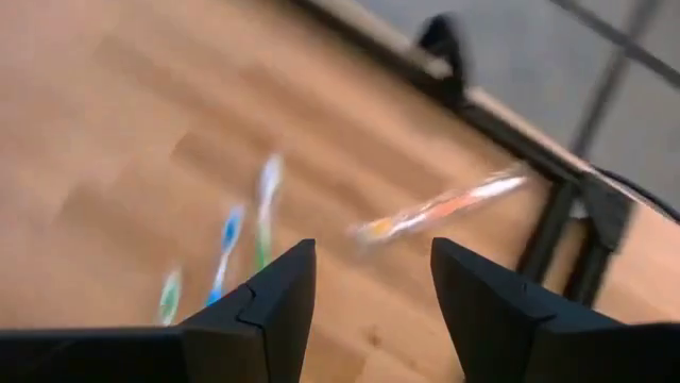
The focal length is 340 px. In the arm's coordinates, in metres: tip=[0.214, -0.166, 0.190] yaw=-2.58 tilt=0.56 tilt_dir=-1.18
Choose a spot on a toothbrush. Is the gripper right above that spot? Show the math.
Toothbrush: pixel (235, 219)
Where the gripper would land: (334, 255)
Gap right in the picture ≈ -0.087 m
Gap up in the picture ≈ 0.029 m
Picture right, in the arm's axes = (cos(yaw), sin(yaw)) = (cos(-2.58), sin(-2.58)) = (-0.846, -0.533)
Picture up, in the arm's axes = (-sin(yaw), cos(yaw)) = (0.533, -0.846)
Move = gap right * picture right + gap up * picture up = -0.087 * (-0.846, -0.533) + 0.029 * (0.533, -0.846) = (0.089, 0.022) m
New position = tip + move = (0.214, -0.166) + (0.089, 0.022) = (0.303, -0.144) m
Distance to move = sqrt(0.089^2 + 0.022^2) = 0.092 m
Lined up (within 0.02 m)? 0.092 >= 0.02, so no
